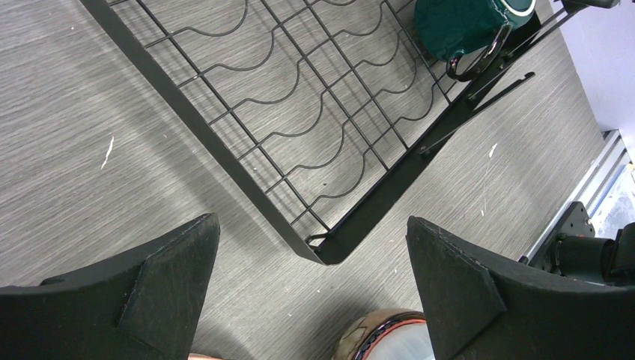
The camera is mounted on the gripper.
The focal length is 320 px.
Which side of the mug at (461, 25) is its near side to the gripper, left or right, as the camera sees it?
Left.

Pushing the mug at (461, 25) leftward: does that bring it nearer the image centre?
Yes.

